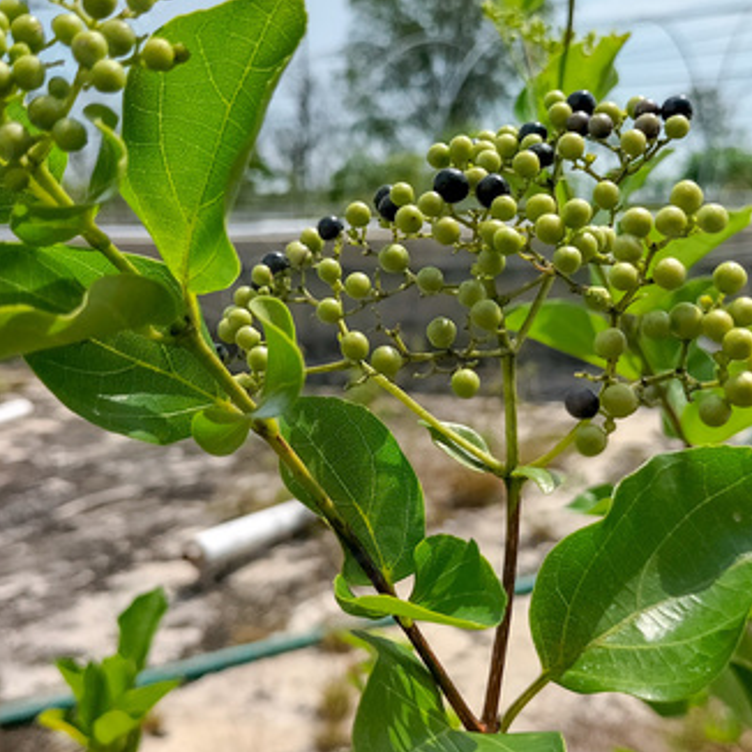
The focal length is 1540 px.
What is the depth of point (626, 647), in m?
0.342
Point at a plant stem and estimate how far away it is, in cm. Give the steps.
Location: (365, 566)
Edge pixels: (264, 420), (480, 730)
Size in the image = √((480 − 264)² + (730 − 420)²) = 378 px
Actual size ≈ 8.0 cm
Distance = focal length × actual size ÷ size in the image = 1540 × 8.0 ÷ 378 = 32.6 cm
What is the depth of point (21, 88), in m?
0.291
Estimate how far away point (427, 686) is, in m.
0.340
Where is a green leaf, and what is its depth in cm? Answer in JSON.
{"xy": [681, 568], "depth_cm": 34.0}
